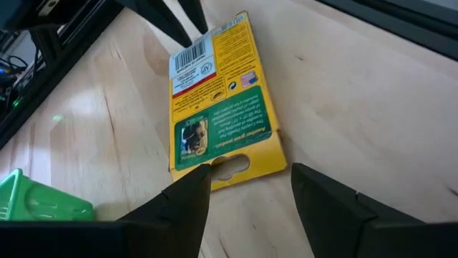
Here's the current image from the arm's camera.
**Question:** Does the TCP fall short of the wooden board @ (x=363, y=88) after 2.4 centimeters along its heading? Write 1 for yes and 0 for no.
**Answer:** 0

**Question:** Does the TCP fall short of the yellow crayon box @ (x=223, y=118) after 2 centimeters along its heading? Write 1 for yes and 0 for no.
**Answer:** 1

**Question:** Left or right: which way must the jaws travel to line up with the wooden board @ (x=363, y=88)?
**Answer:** Right.

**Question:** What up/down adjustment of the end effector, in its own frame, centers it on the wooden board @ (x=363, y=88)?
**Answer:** Up 3.7 centimeters.

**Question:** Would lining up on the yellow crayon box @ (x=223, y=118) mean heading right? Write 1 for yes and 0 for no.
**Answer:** 0

